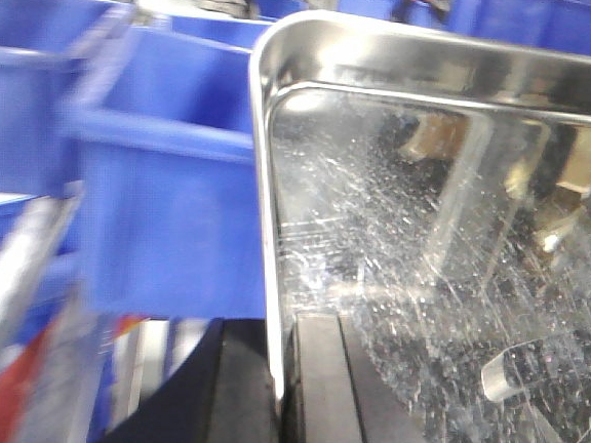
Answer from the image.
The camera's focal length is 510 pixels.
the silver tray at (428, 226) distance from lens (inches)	7.6
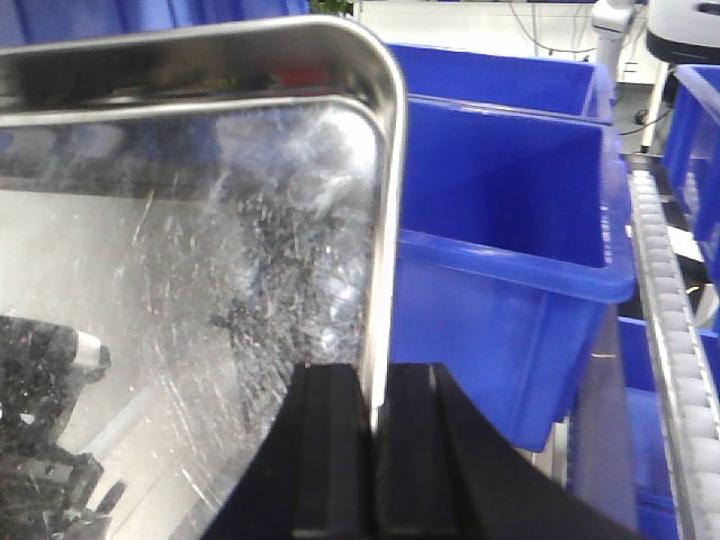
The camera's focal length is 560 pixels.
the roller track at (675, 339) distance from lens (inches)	22.8
